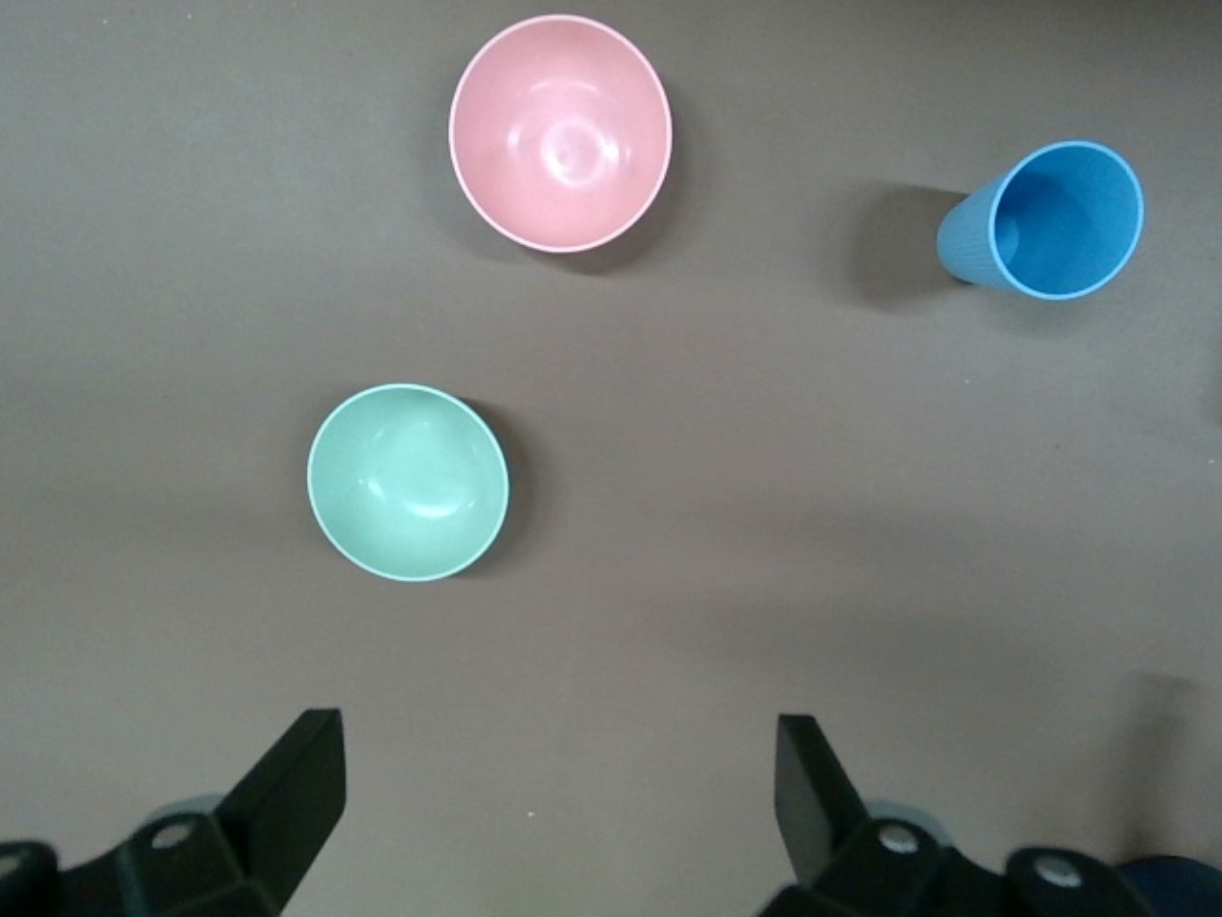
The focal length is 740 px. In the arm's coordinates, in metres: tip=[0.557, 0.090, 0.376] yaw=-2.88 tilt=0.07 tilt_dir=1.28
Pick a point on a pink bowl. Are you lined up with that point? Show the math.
Pink bowl: at (558, 113)
Going straight down, the gripper lands at: (613, 454)
Gap right in the picture ~ -0.032 m
Gap up in the picture ~ 0.228 m
Picture right, in the arm's axes = (cos(yaw), sin(yaw)) = (cos(-2.88), sin(-2.88)) = (-0.966, -0.259)
Picture up, in the arm's axes = (-sin(yaw), cos(yaw)) = (0.259, -0.966)
Move = gap right * picture right + gap up * picture up = -0.032 * (-0.966, -0.259) + 0.228 * (0.259, -0.966) = (0.090, -0.212) m
Goal = tip + move = (0.557, 0.090) + (0.090, -0.212) = (0.647, -0.122) m
Length of the move = sqrt(0.090**2 + (-0.212)**2) = 0.230 m
Lined up (within 0.02 m)? 0.230 >= 0.02, so no
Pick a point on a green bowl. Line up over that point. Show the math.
Green bowl: at (405, 472)
Going straight down, the gripper lands at: (613, 454)
Gap right in the picture ~ -0.151 m
Gap up in the picture ~ -0.011 m
Picture right, in the arm's axes = (cos(yaw), sin(yaw)) = (cos(-2.88), sin(-2.88)) = (-0.966, -0.259)
Picture up, in the arm's axes = (-sin(yaw), cos(yaw)) = (0.259, -0.966)
Move = gap right * picture right + gap up * picture up = -0.151 * (-0.966, -0.259) + (-0.011) * (0.259, -0.966) = (0.143, 0.050) m
Goal = tip + move = (0.557, 0.090) + (0.143, 0.050) = (0.700, 0.140) m
Length of the move = sqrt(0.143**2 + 0.050**2) = 0.151 m
Lined up to begin with (within 0.02 m)? 0.151 >= 0.02, so no
